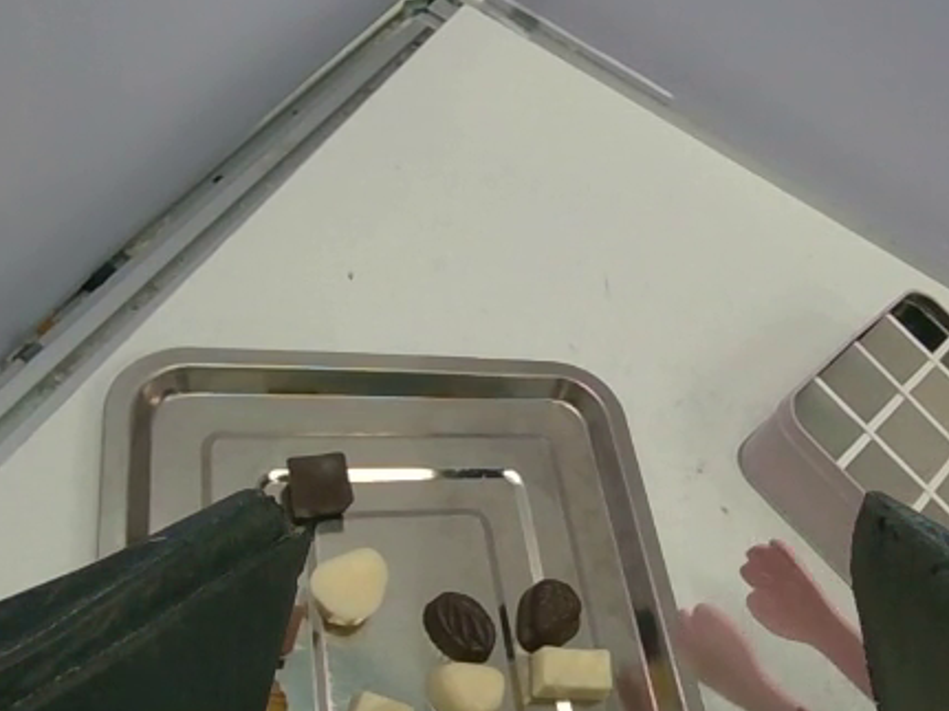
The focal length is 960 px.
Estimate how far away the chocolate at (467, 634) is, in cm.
42.1
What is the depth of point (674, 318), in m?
0.606
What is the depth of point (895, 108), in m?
0.696
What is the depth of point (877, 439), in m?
0.537
